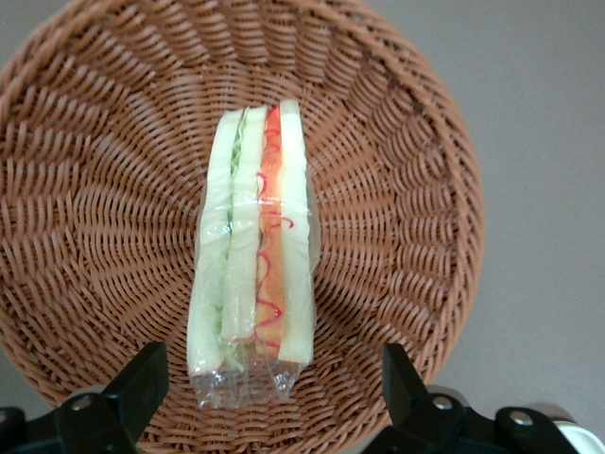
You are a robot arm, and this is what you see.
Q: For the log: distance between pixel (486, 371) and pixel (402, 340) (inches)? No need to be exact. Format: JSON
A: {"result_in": 4}
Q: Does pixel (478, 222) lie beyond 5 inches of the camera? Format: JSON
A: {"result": true}
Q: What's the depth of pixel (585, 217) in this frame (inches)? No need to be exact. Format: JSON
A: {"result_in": 10}
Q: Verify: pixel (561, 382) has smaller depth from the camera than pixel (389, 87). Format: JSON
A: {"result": false}
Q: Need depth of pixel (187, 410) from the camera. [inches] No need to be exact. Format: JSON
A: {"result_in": 10}
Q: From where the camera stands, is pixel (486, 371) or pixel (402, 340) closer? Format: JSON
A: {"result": "pixel (402, 340)"}
